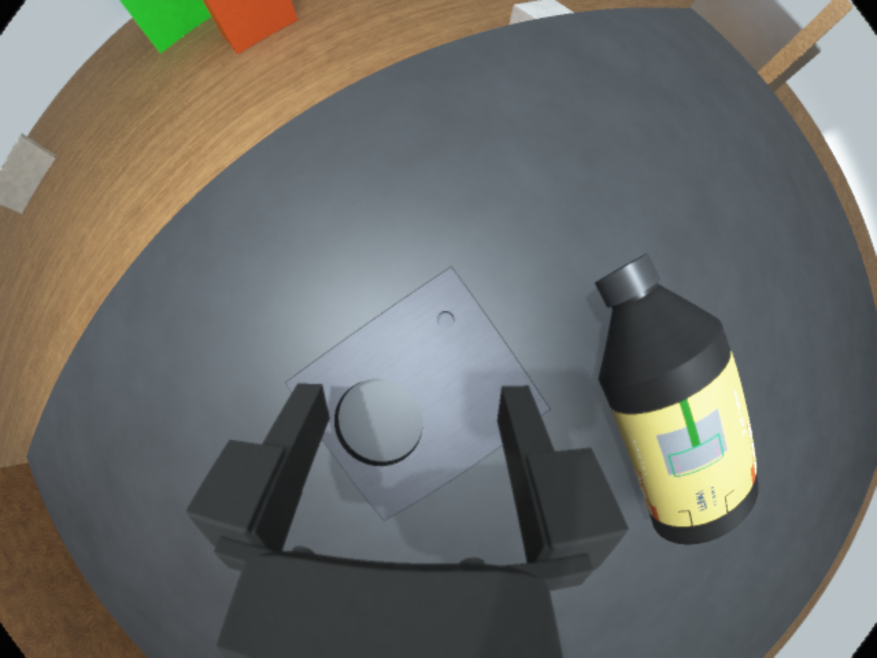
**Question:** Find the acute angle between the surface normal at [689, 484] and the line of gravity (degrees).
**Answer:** 46

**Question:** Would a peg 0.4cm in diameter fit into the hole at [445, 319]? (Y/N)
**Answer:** Y

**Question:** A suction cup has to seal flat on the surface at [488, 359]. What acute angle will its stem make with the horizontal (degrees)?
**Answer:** 90

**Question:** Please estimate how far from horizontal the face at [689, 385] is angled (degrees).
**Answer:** 26

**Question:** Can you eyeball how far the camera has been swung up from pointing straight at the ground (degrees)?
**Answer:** 6

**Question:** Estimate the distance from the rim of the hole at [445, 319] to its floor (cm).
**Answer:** 0.5

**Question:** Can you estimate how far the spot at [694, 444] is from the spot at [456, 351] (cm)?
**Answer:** 11.6

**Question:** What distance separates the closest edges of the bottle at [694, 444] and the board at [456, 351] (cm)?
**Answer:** 2.7

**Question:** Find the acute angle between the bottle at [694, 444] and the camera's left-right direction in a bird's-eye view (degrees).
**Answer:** 62

